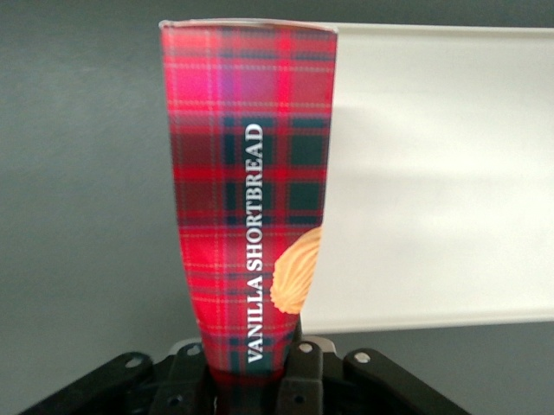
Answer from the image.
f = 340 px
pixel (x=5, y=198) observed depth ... 10.7 inches
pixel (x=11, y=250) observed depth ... 11.0 inches
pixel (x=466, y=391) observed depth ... 14.1 inches
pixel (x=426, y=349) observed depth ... 13.4 inches
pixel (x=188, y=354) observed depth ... 4.5 inches
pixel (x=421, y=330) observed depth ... 13.2 inches
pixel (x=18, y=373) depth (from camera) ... 12.0 inches
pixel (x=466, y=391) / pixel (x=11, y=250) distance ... 18.1 inches
